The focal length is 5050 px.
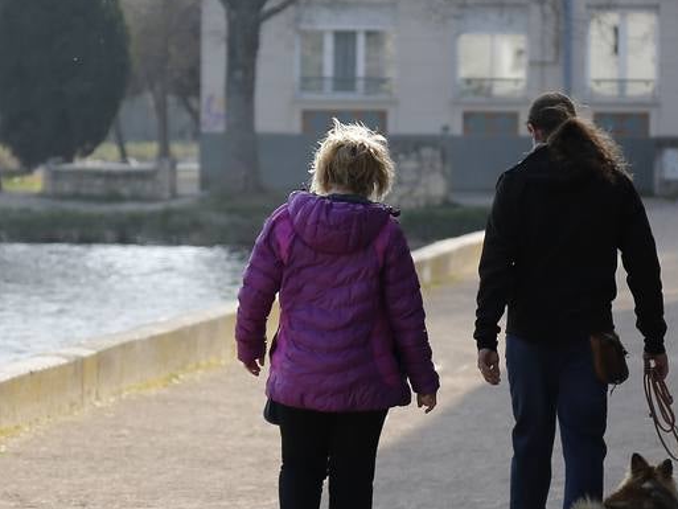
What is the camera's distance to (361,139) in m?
17.2

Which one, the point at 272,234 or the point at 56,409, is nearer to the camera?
the point at 272,234

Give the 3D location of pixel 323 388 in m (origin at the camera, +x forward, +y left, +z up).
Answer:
(17.06, 0.05, -0.45)

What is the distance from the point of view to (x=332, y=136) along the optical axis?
17.2 metres

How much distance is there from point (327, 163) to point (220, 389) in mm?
16957

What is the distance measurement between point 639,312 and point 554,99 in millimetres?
890

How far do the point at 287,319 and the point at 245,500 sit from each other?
681 centimetres

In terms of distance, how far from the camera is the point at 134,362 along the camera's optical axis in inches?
1329

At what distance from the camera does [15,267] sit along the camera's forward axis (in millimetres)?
72268

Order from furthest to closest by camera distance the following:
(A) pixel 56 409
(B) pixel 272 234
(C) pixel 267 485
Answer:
(A) pixel 56 409 > (C) pixel 267 485 > (B) pixel 272 234

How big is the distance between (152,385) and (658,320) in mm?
17017

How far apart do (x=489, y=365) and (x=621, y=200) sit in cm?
81

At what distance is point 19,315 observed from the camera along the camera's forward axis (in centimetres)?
5525

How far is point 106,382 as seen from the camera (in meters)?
32.6

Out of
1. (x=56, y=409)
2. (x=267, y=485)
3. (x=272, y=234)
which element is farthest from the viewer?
(x=56, y=409)

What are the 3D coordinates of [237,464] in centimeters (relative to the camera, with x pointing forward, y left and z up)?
(2670, 54, -111)

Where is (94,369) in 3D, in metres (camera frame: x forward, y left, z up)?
(32.09, 1.55, -0.73)

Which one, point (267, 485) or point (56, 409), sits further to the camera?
point (56, 409)

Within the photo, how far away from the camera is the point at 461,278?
55.5 m

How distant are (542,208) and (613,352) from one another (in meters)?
0.56

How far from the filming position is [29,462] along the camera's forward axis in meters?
26.6

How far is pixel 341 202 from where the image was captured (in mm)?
17098
